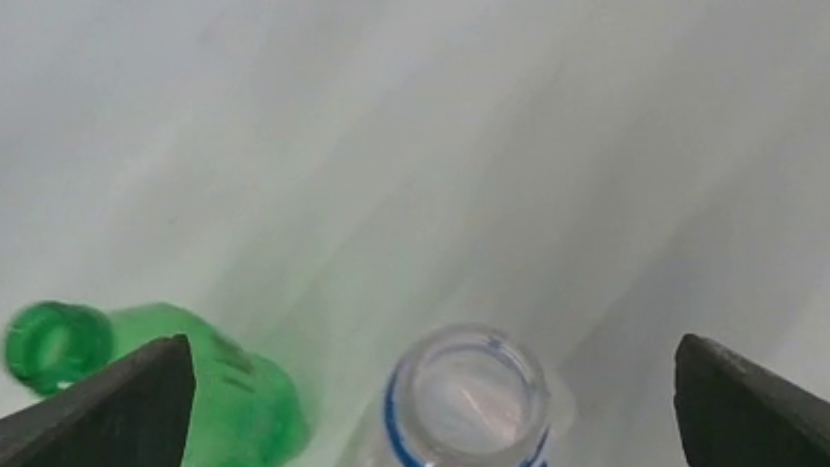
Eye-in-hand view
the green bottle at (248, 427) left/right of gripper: left
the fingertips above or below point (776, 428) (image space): above
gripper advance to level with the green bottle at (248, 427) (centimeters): 7.3
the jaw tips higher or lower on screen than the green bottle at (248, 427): higher
